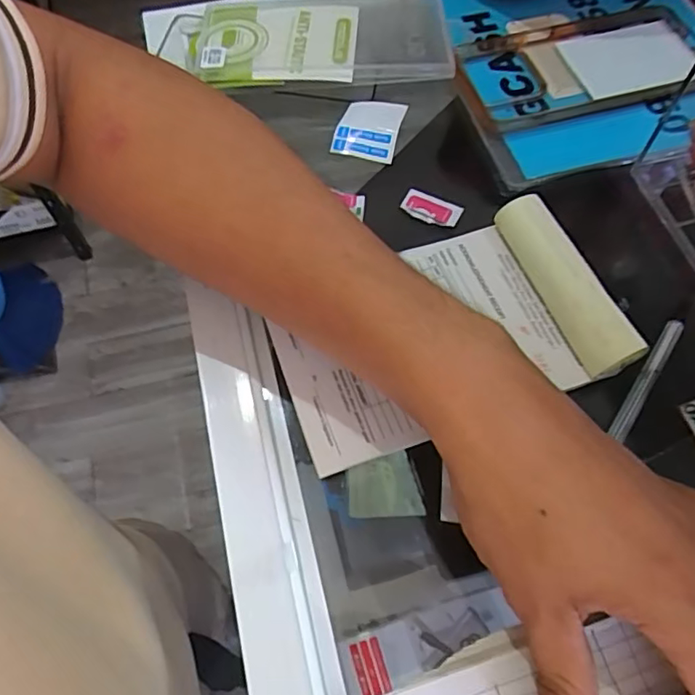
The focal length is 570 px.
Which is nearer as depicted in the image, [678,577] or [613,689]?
[678,577]

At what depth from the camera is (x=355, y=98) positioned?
15.34 inches

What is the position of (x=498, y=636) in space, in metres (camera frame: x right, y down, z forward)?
(0.064, 0.122, 0.242)

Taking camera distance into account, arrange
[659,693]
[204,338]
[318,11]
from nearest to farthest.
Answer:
1. [659,693]
2. [204,338]
3. [318,11]

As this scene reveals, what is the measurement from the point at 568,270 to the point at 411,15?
251 millimetres

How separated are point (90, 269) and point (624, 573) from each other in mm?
1595

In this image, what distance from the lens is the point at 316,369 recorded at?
29.2 centimetres

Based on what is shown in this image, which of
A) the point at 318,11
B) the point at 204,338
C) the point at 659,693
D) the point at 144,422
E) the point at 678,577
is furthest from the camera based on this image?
the point at 144,422

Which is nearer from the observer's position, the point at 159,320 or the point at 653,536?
the point at 653,536

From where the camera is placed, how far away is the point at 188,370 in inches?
56.61

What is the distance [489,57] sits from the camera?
0.411m

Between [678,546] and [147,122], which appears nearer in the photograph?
[678,546]

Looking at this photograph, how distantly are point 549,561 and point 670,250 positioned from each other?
0.310 m

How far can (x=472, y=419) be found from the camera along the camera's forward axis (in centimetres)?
21.2

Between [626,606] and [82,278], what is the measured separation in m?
1.593

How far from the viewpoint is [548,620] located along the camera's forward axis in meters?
0.208

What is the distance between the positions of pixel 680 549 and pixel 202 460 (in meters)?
1.245

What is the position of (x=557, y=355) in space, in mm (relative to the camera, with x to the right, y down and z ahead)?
(109, 4, 297)

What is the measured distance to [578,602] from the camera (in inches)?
7.87

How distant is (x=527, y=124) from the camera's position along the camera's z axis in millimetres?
373

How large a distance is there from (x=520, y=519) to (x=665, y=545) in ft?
0.154

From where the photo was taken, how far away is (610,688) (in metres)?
0.228

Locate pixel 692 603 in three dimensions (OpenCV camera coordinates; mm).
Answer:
(111, 83, 185)
